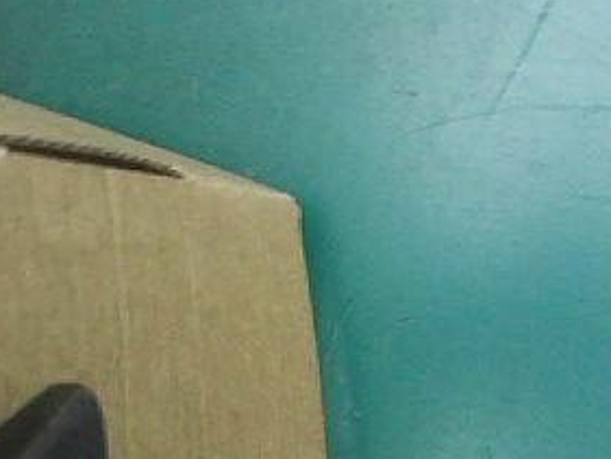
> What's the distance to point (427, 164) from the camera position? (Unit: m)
0.26 m.
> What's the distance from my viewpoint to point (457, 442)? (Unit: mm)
About 261 mm from the camera.
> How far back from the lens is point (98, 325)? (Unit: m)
It's 0.17 m away.
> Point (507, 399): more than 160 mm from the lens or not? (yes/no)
yes
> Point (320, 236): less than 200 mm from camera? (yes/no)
no
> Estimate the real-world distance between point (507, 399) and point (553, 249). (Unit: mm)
About 38 mm.
